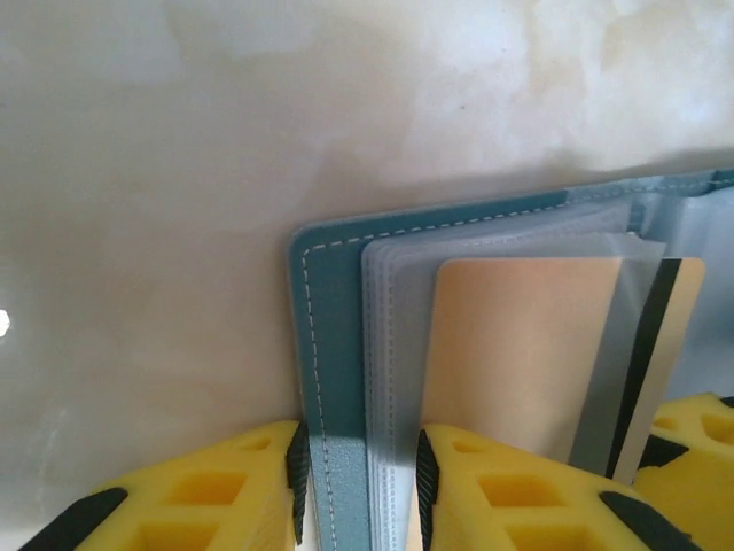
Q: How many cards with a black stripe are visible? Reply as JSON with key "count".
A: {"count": 1}
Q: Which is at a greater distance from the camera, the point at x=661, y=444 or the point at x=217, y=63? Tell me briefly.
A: The point at x=661, y=444 is further.
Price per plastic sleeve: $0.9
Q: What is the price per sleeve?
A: $0.9 per sleeve
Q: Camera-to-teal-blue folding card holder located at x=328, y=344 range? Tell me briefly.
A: 83 millimeters.
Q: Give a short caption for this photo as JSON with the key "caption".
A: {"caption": "Yellow gripper fingers at the edge of an open teal card holder"}
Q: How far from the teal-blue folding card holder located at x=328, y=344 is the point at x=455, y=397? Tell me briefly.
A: It comes to 28 millimeters.
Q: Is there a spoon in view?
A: No, there is no spoon in view.
